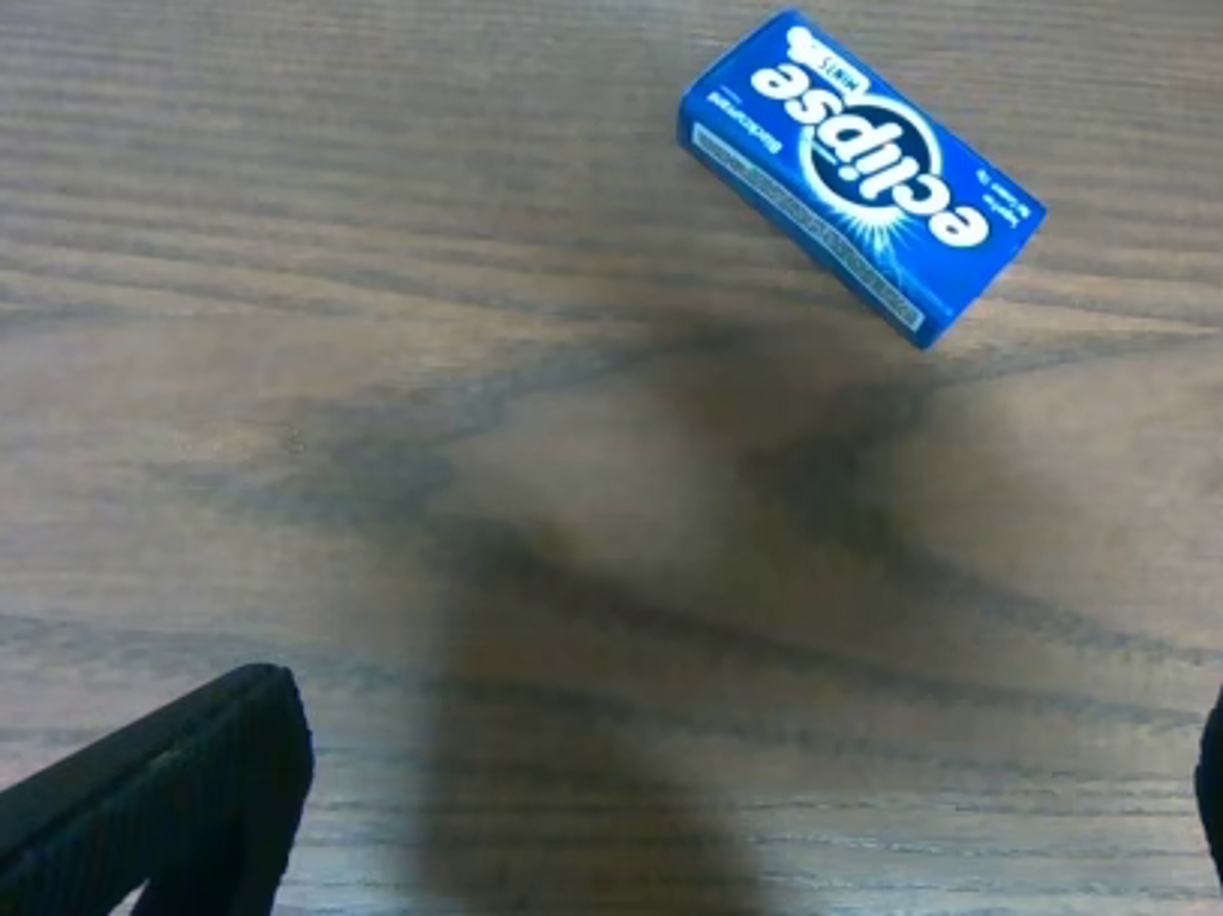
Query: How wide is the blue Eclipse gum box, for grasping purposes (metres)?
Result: 0.039 meters
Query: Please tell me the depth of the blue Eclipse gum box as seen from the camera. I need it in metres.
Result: 0.206 meters
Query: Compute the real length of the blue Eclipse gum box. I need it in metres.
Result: 0.076 meters
